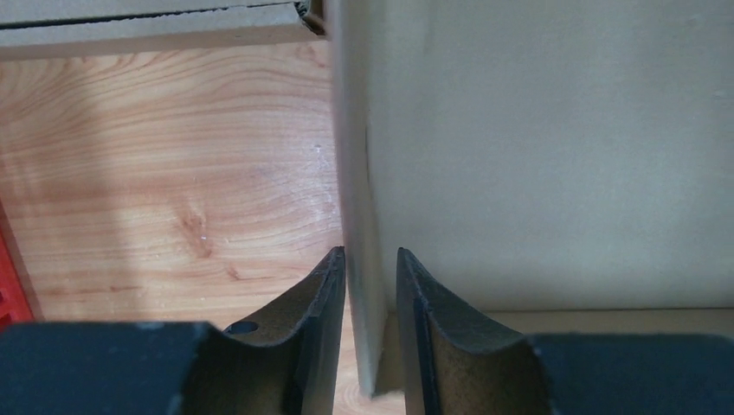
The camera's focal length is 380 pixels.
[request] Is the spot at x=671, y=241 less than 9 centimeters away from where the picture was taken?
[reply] no
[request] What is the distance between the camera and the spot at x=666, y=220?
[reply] around 18.7 centimeters
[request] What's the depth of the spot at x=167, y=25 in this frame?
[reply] around 11.4 centimeters
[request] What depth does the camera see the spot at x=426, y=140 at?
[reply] around 18.3 centimeters
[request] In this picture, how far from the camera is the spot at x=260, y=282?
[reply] around 21.4 centimeters
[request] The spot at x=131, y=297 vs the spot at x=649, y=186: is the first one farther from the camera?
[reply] yes
